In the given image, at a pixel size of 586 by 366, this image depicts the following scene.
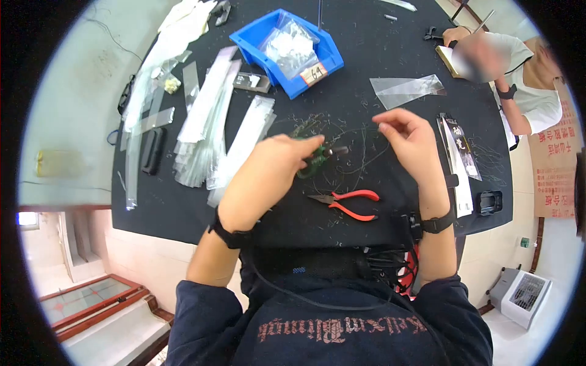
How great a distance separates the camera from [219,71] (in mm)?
305

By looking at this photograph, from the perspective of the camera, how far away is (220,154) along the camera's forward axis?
304 mm

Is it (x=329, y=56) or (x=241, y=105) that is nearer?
(x=329, y=56)

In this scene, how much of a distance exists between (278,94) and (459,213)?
425mm

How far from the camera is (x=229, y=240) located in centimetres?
21.6

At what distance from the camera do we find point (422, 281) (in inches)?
11.18

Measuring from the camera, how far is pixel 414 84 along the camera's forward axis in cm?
29.8

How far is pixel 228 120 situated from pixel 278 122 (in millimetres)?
97

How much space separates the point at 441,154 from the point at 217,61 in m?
0.517

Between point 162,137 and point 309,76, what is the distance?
1.078 ft

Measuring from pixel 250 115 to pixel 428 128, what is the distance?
29.2 cm

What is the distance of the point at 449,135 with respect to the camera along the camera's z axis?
0.279 meters

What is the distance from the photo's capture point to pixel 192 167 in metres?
0.294

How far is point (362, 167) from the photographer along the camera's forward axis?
0.299 metres

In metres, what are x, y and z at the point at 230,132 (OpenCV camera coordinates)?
(-0.133, -0.112, 0.308)

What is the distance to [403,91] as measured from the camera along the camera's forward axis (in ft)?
0.973

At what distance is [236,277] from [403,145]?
51.4 centimetres

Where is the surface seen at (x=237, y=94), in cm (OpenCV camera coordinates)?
(-12.9, -19.7, 31.2)

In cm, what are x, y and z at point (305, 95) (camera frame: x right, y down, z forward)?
(0.3, -18.1, 30.6)
